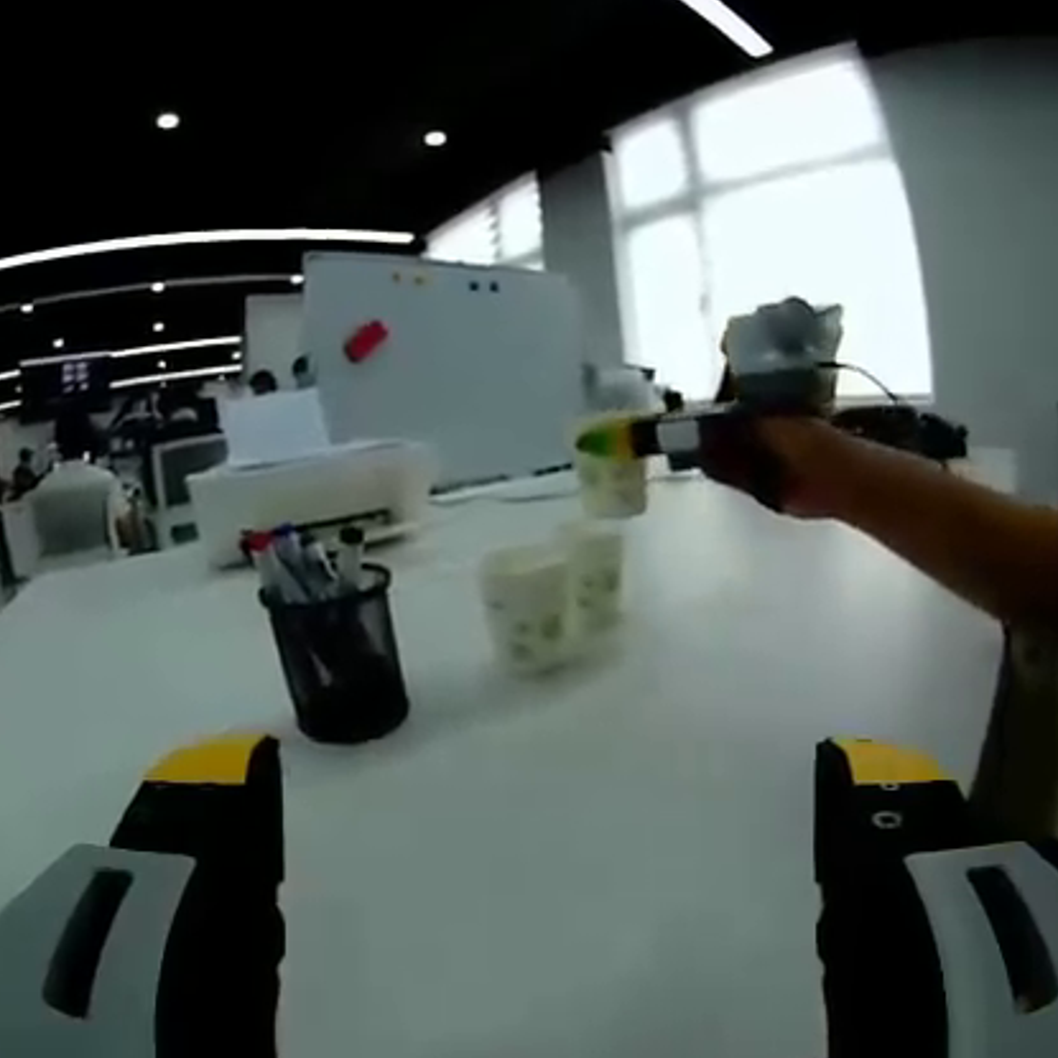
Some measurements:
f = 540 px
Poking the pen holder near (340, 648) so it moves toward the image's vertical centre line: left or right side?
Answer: left
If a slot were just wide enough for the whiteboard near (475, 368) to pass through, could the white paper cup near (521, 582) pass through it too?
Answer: yes
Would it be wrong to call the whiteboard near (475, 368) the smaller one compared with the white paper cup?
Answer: yes
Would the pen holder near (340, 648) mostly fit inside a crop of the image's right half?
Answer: no
